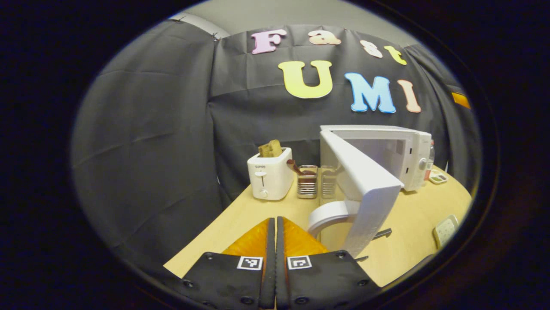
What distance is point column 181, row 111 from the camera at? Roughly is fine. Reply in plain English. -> Point column 181, row 111 lies at roughly 573 mm from the camera.
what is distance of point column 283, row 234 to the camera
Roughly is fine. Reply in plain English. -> By my estimate, point column 283, row 234 is 102 mm from the camera.
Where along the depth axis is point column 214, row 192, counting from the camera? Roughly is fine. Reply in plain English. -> Measured from the camera, point column 214, row 192 is 815 mm away.
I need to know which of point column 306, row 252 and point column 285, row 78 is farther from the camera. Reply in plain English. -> Of point column 306, row 252 and point column 285, row 78, the more remote from the camera is point column 285, row 78.
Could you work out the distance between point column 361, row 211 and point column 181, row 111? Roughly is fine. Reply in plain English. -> From point column 361, row 211 to point column 181, row 111 it is 823 mm.
